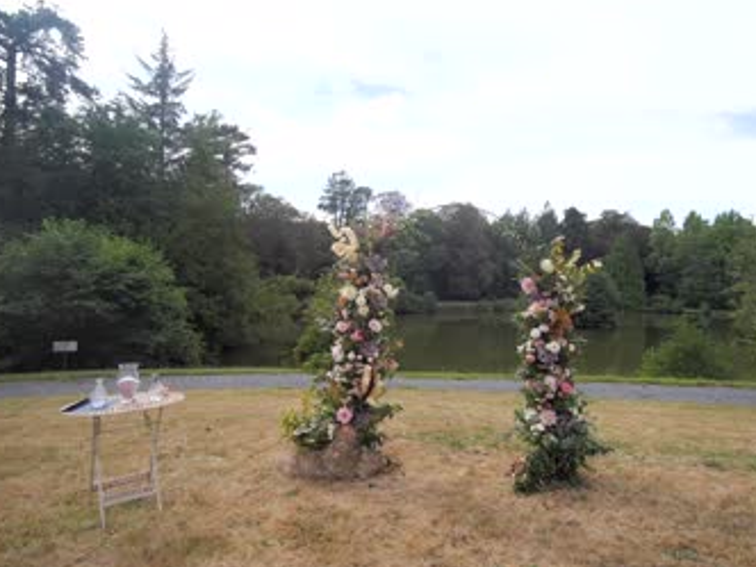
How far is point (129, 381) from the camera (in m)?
3.644
